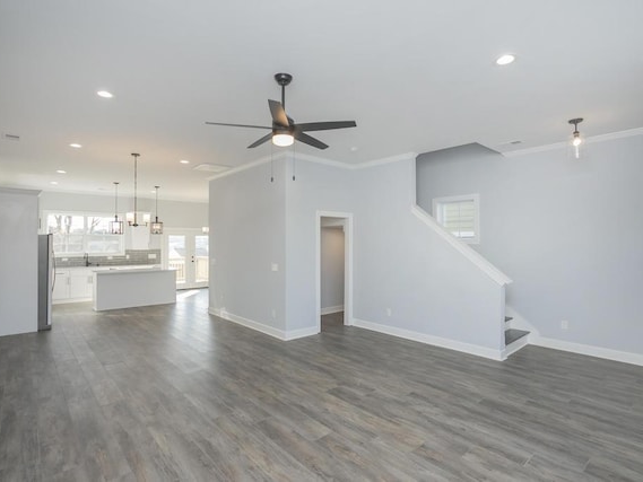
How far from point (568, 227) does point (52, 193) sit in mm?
11513

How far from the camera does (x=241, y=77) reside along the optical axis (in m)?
3.04

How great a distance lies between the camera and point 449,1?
2093mm

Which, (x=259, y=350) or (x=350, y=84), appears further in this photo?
(x=259, y=350)

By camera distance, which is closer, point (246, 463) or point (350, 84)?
point (246, 463)

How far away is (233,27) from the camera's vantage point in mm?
2355

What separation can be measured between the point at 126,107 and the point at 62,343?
386cm

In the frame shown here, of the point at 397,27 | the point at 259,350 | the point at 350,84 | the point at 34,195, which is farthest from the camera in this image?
the point at 34,195

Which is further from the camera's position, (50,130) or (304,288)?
(304,288)

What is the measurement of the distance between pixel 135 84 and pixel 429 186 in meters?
5.03

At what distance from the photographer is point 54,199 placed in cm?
951

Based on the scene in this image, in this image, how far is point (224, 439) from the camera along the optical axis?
9.11 feet

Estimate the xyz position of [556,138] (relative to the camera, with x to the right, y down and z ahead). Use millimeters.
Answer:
(3134, -1370, 4713)

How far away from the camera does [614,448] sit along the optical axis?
2.64m

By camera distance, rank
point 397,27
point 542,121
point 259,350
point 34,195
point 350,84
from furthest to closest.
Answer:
point 34,195
point 259,350
point 542,121
point 350,84
point 397,27

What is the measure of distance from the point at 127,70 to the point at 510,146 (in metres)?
4.83

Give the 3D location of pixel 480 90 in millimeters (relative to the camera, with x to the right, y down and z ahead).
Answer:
(1467, -1382, 3264)

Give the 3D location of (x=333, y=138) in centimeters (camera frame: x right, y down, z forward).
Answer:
(17, -138, 480)

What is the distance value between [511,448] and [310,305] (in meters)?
3.68

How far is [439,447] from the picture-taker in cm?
267

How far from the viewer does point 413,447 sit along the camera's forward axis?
105 inches

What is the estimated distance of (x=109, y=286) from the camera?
8015mm

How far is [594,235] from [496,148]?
5.75ft
